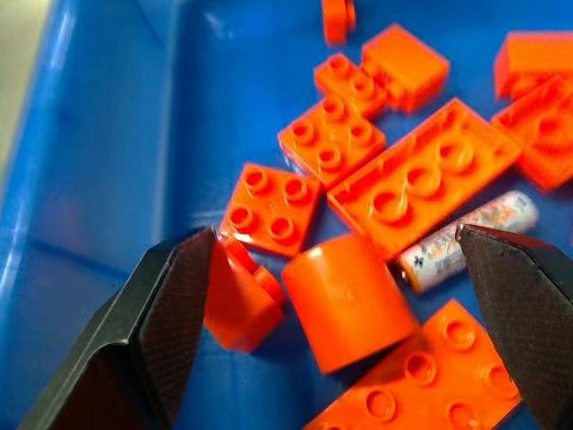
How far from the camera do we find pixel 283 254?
0.410 ft

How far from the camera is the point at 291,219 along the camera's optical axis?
0.414 feet

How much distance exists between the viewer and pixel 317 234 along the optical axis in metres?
0.133

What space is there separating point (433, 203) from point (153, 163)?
0.111 metres

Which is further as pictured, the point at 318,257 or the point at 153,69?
the point at 153,69

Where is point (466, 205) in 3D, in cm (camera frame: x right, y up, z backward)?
(6.7, 0.3, -12.8)

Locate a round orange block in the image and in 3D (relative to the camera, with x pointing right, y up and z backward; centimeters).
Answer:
[350, 301], at (1.8, -2.3, -9.5)

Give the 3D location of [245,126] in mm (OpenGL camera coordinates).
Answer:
(-16, 39, -158)

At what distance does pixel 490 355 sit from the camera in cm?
9.9

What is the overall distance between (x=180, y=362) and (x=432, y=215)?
0.302ft

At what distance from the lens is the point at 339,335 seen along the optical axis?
93 millimetres

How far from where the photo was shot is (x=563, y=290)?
63mm

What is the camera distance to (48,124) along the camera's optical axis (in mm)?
102

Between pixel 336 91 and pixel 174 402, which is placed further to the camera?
pixel 336 91

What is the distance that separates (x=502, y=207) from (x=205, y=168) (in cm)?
11.4

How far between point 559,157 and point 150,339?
13.9 cm

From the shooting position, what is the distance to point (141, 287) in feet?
0.222

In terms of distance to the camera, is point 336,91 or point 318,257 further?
point 336,91
